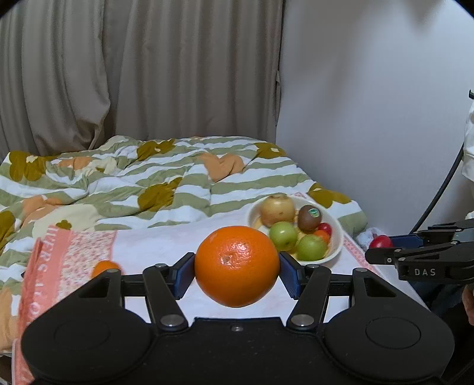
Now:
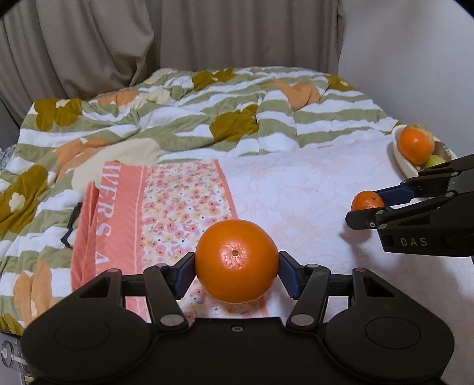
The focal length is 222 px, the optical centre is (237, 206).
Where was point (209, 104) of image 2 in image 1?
[144, 176]
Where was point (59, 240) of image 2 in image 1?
[20, 275]
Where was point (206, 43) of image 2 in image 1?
[155, 114]
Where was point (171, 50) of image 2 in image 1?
[125, 118]
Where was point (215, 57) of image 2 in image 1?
[163, 127]
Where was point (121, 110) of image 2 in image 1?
[76, 174]
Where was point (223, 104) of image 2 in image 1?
[155, 176]
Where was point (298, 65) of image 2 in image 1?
[238, 133]
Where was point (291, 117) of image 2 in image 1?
[207, 189]
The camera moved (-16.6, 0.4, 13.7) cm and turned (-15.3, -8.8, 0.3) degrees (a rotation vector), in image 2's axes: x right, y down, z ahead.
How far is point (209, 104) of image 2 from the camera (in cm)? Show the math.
Match in image 1: (144, 176)
Lens distortion: too large to triangulate
Depth by eye ≈ 76.2 cm
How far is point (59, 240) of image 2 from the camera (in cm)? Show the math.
Match in image 1: (20, 275)
Lens distortion: too large to triangulate
Depth by eye ≈ 43.0 cm
